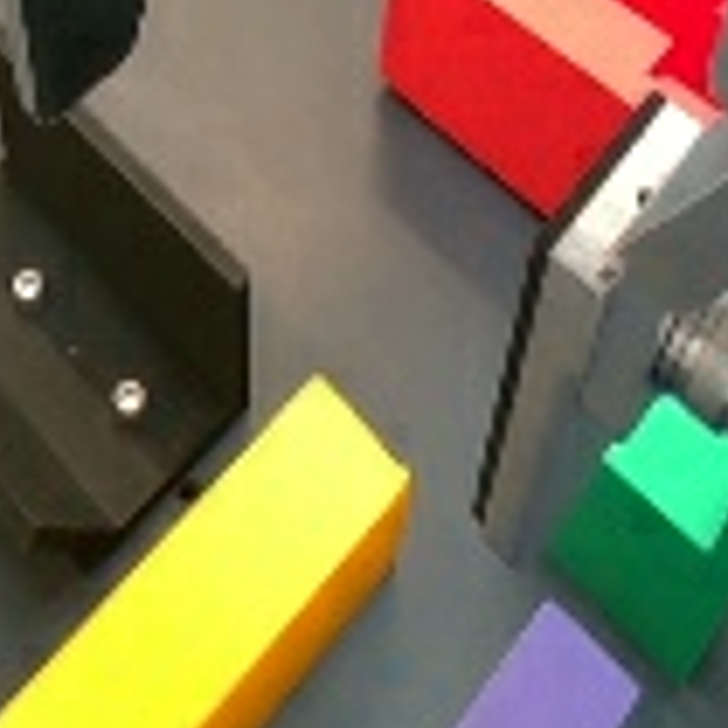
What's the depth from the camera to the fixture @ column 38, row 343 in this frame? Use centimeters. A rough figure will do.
35 cm.
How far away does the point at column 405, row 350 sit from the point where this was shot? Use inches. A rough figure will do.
15 in.
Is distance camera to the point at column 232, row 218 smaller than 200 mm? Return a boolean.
False
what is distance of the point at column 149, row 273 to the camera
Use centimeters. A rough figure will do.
34 cm.
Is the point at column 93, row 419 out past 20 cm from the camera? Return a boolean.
True
